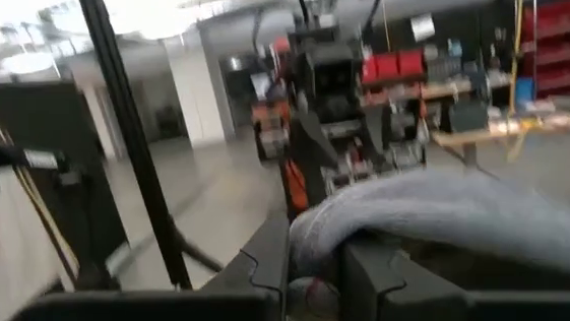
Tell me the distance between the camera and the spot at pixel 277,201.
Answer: 3.38 metres.
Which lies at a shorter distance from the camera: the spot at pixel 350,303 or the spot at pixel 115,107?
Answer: The spot at pixel 350,303.
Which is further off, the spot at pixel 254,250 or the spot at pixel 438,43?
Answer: The spot at pixel 438,43.
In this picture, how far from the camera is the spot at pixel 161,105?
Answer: 5.74 metres.
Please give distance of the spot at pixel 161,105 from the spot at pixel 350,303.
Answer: 6.17 metres.
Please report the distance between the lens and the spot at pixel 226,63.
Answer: 5.69 metres.
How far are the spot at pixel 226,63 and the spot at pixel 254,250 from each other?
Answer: 5.96 metres.
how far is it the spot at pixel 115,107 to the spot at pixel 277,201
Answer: 2.78 metres.
